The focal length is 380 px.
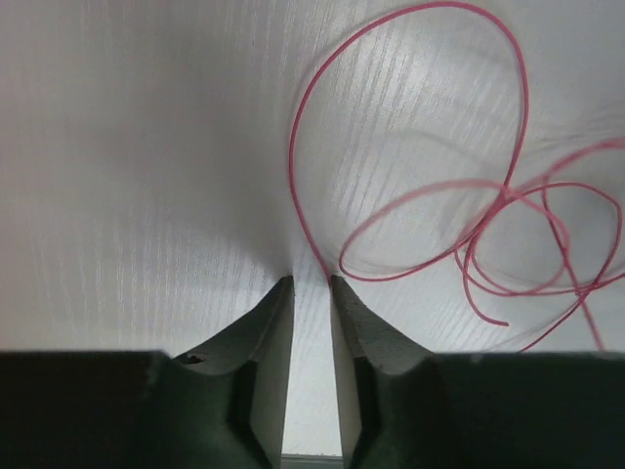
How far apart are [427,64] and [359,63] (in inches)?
0.80

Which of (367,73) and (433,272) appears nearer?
(367,73)

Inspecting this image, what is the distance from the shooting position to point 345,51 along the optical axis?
108 millimetres

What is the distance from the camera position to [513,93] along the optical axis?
120mm

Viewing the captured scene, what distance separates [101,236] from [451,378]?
13.1 centimetres

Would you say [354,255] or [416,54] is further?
[354,255]

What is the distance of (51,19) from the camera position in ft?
0.319

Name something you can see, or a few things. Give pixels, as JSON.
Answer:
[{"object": "loose pink-red cables", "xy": [291, 146]}]

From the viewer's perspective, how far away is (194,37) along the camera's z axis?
103 mm

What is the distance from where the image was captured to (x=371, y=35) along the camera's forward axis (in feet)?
0.351

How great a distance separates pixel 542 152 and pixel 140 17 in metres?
0.132

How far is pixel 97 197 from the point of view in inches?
4.88

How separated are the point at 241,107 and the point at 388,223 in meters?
0.065

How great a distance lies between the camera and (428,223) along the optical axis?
14.2 centimetres

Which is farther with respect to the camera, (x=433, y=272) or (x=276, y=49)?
(x=433, y=272)

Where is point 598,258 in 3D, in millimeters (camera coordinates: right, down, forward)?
(120, 8, 161)

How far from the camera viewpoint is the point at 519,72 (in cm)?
11.6

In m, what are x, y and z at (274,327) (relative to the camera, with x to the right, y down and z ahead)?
(-0.010, 0.022, 0.096)
